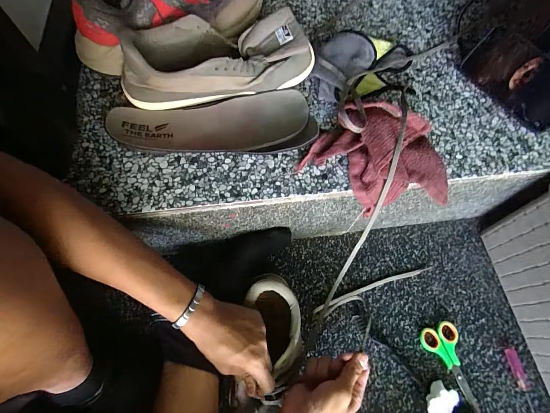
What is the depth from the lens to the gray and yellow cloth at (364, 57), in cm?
47.2
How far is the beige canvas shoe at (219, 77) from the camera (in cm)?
42.8
